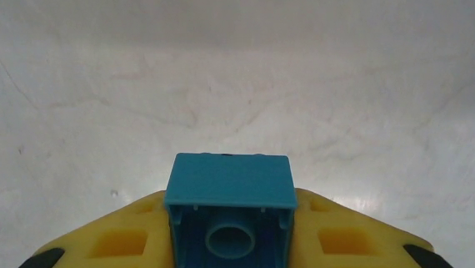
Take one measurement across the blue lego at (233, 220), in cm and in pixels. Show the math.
Actual span ≈ 2.8 cm
Endpoints: (170, 220), (292, 220)
Span in pixels = 292 − 170 = 122 px
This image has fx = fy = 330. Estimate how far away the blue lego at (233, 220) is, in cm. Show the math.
Depth = focal length × actual span / span in pixels = 330 × 2.8 / 122 = 7.6 cm
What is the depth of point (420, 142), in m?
0.205
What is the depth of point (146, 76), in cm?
19.2
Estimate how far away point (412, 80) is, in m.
0.199
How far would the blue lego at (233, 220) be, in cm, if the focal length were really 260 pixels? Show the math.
Depth = focal length × actual span / span in pixels = 260 × 2.8 / 122 = 6.0 cm
